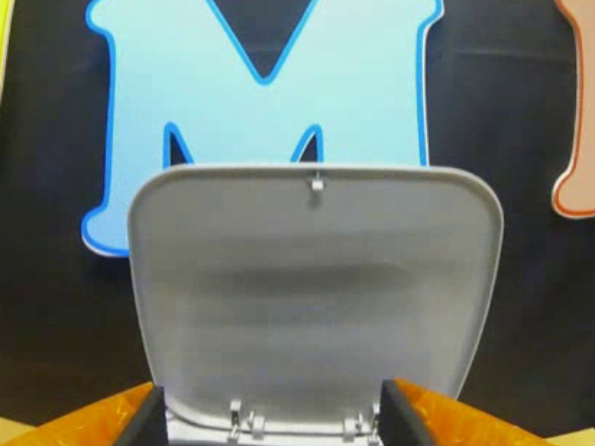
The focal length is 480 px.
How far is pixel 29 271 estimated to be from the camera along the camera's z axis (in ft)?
1.451

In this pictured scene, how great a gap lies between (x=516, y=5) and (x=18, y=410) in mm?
838

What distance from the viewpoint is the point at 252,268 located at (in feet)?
0.744

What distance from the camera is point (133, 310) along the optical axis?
45.1cm

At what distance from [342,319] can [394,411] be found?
0.104 meters

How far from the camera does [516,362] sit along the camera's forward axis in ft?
1.625

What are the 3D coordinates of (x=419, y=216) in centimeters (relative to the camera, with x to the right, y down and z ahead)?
(5.8, -0.3, 21.3)

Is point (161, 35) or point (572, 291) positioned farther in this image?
point (572, 291)

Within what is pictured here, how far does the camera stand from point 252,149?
40.0cm

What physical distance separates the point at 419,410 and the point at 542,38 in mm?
432

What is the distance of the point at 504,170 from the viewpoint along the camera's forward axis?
1.380 ft

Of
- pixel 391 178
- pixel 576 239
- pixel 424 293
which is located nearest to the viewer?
pixel 391 178

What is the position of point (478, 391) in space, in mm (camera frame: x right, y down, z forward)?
(226, 240, 507)

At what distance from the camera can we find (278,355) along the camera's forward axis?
24.9cm

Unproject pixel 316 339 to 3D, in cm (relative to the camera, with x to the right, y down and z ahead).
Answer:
(1.1, 7.2, 24.4)

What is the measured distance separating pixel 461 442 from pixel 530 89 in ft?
1.341

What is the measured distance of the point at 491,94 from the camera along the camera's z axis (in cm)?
40.0

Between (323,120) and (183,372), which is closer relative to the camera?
(183,372)

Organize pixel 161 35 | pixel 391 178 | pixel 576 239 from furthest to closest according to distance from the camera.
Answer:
1. pixel 576 239
2. pixel 161 35
3. pixel 391 178

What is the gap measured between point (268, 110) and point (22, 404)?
1.791 feet

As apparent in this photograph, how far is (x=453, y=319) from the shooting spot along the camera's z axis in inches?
9.25

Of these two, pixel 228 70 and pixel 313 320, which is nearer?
pixel 313 320

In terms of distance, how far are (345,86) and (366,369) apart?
27.2 centimetres
